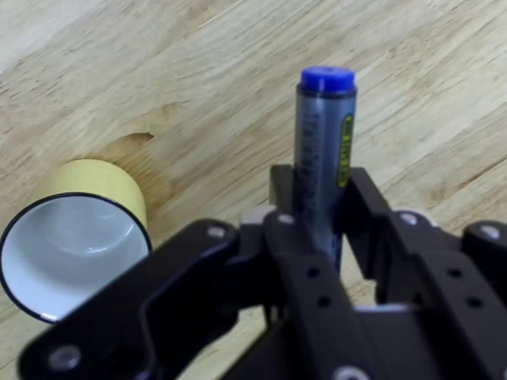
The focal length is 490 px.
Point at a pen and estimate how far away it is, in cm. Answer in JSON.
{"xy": [325, 127], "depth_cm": 14.9}
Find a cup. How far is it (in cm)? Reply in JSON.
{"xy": [105, 183], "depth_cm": 33.0}
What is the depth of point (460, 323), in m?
0.082
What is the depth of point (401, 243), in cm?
11.7
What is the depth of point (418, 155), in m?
0.434
